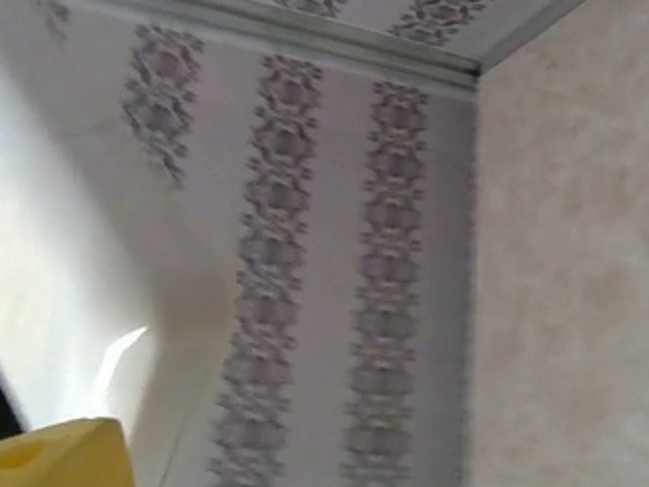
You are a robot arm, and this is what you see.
1. what is distance of pixel 121,351 to the camera
No need to be exact.
4 in
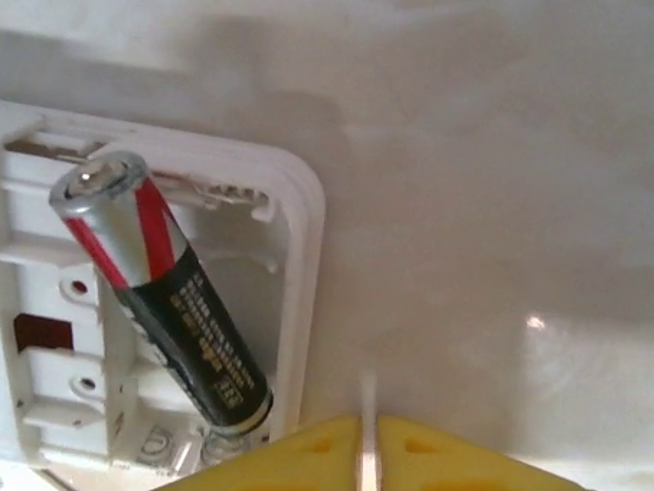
2. what is distance of pixel 166,415 to the camera
No need to be exact.
4 in
